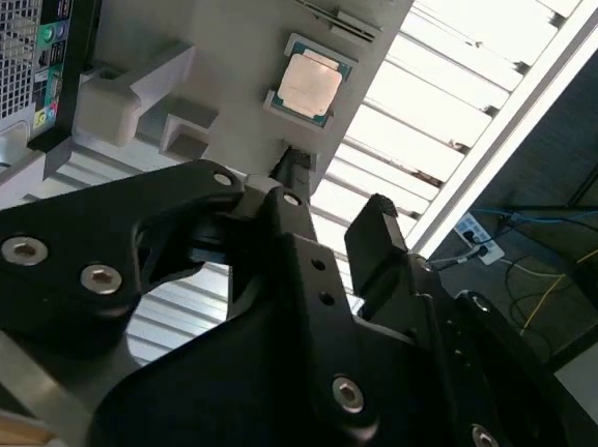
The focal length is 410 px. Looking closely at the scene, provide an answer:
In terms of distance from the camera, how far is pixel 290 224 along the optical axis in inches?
4.23

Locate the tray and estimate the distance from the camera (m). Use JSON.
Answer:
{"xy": [205, 39], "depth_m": 0.321}

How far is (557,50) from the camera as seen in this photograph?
31.4cm

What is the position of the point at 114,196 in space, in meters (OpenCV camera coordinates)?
(-0.039, -0.006, 0.087)

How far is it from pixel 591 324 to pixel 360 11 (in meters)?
1.749

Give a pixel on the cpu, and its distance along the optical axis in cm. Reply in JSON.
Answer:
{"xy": [309, 84], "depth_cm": 32.1}

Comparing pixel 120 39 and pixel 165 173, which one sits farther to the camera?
pixel 120 39

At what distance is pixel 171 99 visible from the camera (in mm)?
350

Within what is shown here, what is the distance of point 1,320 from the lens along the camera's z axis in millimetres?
63

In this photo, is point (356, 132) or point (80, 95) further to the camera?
point (356, 132)

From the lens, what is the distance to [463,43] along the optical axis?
31.7 centimetres

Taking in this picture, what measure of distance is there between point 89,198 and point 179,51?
0.848ft

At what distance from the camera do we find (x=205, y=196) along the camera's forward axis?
0.337 feet

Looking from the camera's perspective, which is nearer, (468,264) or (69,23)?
(69,23)

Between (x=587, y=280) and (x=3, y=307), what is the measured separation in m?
1.629

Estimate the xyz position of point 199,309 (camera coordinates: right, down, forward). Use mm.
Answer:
(-119, 104, 498)

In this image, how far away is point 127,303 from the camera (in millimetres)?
67

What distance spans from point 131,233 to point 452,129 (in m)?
0.334

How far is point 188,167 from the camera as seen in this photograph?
0.358 ft
